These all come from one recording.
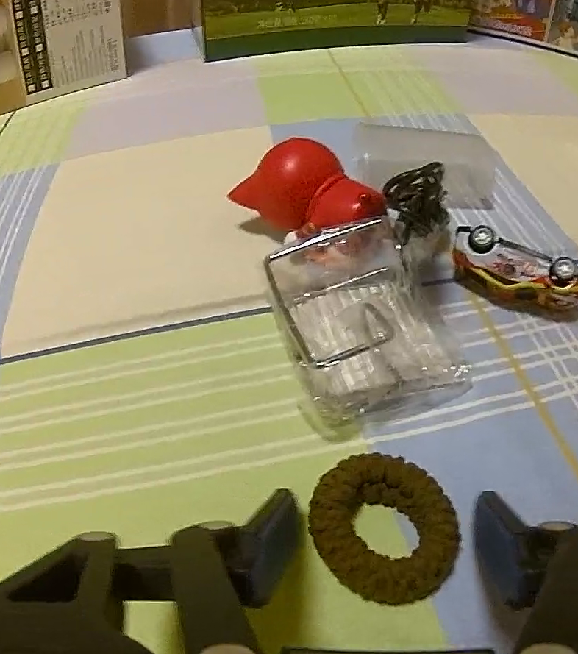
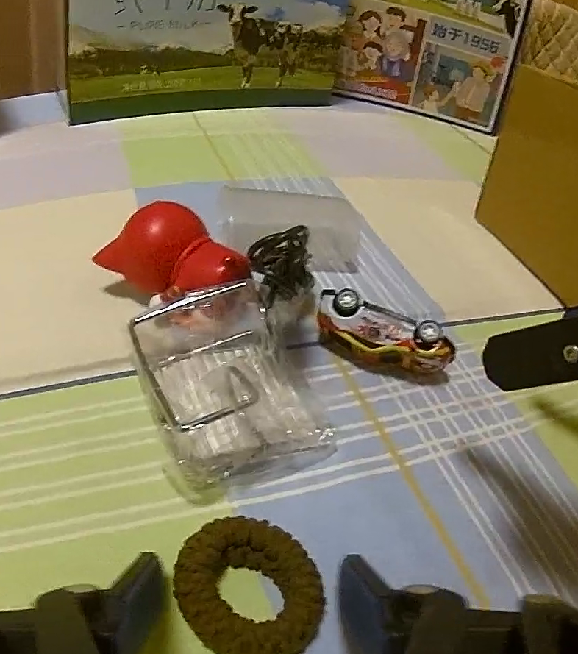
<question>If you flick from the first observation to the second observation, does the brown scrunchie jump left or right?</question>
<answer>Left.</answer>
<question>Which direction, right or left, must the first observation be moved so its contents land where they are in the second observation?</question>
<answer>Left.</answer>
